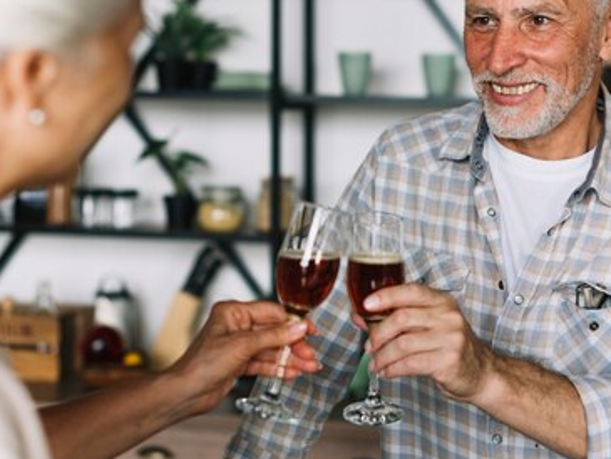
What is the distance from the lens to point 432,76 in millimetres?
3754

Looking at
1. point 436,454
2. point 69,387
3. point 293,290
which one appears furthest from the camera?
point 69,387

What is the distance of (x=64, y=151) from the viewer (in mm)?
1056

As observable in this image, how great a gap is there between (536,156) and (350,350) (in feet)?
1.53

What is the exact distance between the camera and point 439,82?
3756 millimetres

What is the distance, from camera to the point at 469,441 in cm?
195

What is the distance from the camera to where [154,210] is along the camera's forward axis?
418 cm

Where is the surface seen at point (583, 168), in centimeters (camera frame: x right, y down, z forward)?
(48, -10, 210)

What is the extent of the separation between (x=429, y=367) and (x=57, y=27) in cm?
74

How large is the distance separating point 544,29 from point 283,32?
2.04 metres

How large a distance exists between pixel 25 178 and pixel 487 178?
1.14 meters

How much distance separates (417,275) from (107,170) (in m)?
2.30

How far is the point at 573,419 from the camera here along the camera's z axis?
1678mm

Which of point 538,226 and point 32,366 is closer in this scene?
point 538,226

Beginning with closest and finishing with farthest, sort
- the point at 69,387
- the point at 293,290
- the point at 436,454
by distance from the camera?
the point at 293,290 → the point at 436,454 → the point at 69,387

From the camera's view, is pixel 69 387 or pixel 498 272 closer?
pixel 498 272

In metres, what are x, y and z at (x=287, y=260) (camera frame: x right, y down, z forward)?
(-0.02, 0.04, 1.61)

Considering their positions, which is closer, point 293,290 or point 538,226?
point 293,290

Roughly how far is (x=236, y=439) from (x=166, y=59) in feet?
6.94

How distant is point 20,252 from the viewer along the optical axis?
14.0 ft

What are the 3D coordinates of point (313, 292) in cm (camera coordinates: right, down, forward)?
(1, 8, 161)

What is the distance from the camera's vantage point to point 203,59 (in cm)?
388

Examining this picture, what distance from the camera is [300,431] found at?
1.97 m
